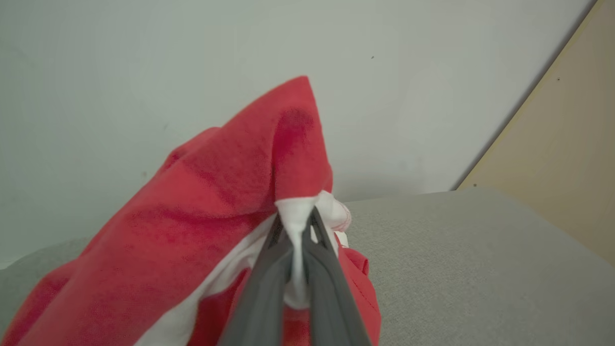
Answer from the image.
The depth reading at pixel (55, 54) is 27.8 centimeters.
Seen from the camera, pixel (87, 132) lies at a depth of 33.9 centimeters.
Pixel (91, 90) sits 31.6 centimeters from the camera.
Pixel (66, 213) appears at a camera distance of 38.5 centimeters.
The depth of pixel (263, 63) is 40.5 centimeters.
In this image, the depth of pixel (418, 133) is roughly 65.5 centimeters.
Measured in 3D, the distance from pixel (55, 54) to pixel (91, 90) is 5.2 centimeters.
